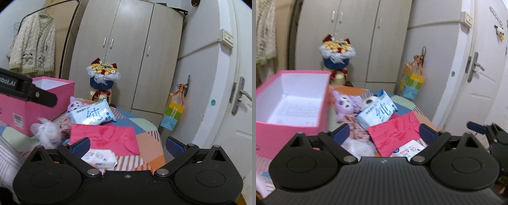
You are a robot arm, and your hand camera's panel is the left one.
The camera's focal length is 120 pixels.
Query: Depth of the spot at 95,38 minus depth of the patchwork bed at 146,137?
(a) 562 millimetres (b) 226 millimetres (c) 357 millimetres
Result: a
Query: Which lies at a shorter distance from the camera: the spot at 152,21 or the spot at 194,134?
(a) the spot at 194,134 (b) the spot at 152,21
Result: a
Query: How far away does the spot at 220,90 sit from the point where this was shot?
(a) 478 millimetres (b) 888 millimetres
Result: a
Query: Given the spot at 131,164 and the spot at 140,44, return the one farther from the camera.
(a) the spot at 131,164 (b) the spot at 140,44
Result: b
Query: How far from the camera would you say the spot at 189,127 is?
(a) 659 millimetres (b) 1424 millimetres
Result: a
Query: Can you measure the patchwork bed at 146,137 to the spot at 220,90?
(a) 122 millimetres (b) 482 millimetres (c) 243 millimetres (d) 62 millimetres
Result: b
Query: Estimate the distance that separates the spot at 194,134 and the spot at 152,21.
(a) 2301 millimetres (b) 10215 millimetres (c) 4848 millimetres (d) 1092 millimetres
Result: d
